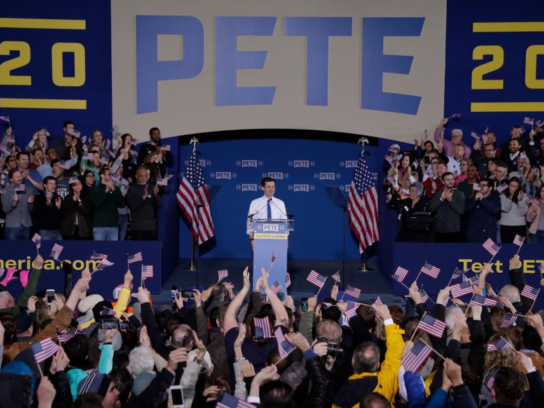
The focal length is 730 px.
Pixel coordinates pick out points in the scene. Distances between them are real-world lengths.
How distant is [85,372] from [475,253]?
8.21 m

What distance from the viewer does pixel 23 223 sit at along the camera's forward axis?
12.8 meters

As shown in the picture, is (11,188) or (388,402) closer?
(388,402)

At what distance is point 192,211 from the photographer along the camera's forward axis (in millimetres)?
14593

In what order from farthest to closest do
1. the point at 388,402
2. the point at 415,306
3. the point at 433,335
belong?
the point at 415,306
the point at 433,335
the point at 388,402

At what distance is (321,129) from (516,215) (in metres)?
4.75

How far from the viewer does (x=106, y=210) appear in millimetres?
12533

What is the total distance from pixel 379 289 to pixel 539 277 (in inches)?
106

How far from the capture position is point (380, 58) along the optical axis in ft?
50.8

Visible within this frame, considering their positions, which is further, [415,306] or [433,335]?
[415,306]

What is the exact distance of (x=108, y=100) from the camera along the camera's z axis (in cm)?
1577

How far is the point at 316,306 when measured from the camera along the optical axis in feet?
25.2

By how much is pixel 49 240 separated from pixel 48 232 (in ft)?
1.51

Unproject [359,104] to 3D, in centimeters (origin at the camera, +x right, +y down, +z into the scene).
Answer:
(187, -213, 1564)

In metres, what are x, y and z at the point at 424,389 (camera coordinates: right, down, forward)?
(1.01, 1.23, 4.85)

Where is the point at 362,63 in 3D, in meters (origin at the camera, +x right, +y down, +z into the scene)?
(1.93, -2.99, 15.53)

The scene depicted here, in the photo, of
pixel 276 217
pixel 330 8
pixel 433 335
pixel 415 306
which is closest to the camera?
pixel 433 335

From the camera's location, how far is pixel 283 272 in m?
10.9

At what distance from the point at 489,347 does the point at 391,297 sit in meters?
6.46

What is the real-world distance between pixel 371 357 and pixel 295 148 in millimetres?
11470

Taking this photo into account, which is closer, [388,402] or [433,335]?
[388,402]

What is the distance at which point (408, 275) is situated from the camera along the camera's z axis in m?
12.2

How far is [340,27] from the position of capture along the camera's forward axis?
15457 millimetres
